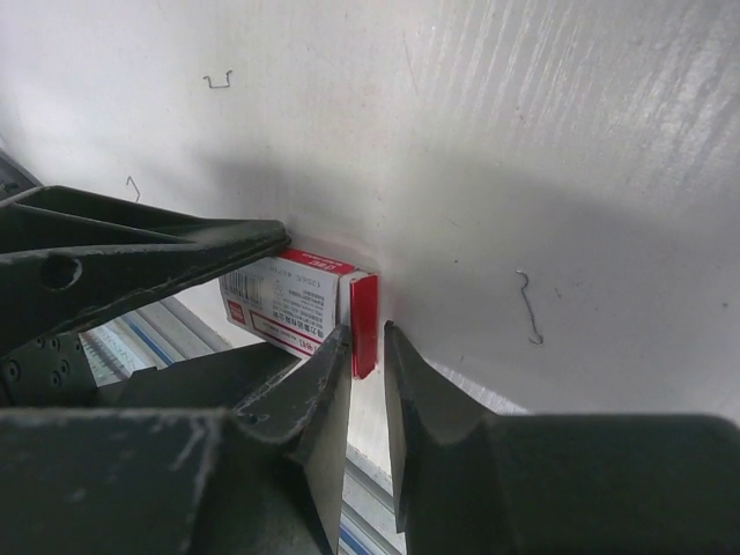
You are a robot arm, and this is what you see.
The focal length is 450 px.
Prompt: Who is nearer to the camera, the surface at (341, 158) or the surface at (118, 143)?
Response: the surface at (341, 158)

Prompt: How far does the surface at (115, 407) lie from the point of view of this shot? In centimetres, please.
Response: 15.5 cm

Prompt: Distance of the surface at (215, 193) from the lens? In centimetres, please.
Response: 19.6 cm

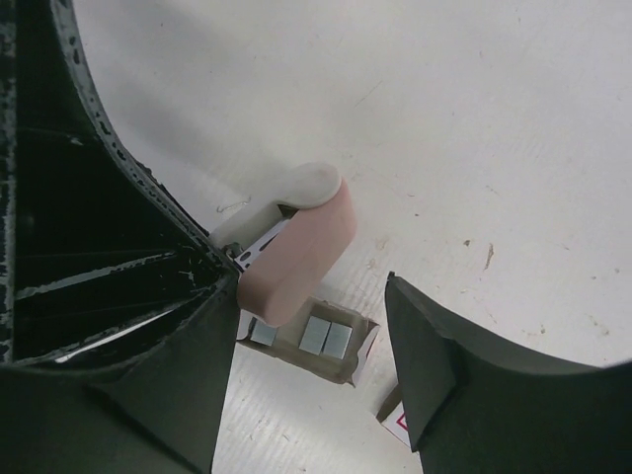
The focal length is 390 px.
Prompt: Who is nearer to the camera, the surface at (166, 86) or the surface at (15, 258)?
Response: the surface at (15, 258)

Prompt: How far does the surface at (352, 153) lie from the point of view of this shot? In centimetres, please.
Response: 22.6 cm

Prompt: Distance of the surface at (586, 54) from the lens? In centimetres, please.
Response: 24.4 cm

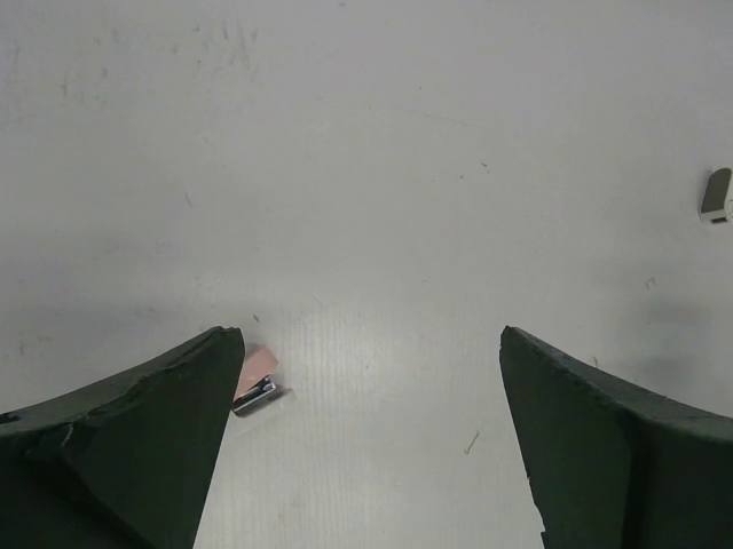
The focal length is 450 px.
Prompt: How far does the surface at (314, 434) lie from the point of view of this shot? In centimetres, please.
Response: 31.5 cm

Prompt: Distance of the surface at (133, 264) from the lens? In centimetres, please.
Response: 28.2 cm

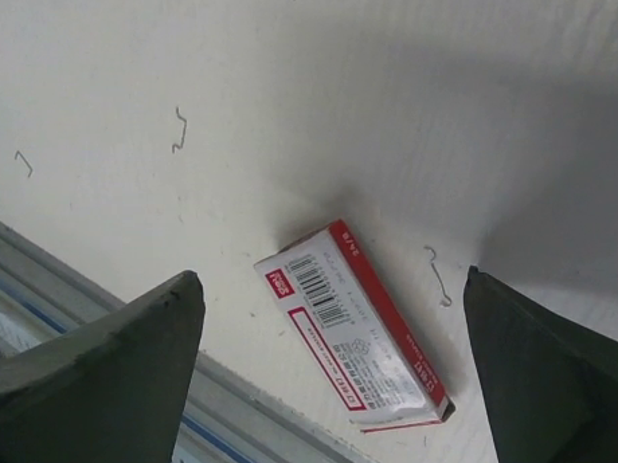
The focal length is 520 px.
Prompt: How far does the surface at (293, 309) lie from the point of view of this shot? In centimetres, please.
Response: 18.3 cm

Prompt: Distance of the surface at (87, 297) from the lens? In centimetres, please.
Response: 30.2 cm

